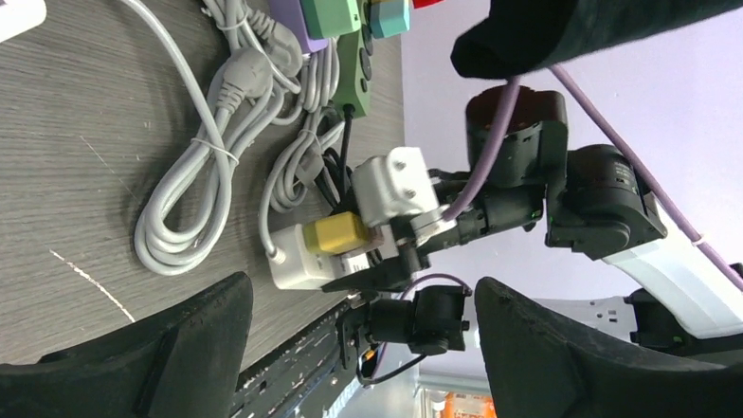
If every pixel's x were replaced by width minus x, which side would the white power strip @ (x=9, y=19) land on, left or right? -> Right.
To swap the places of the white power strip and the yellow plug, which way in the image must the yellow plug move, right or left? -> Left.
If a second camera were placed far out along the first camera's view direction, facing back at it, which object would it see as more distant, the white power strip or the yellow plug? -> The white power strip.
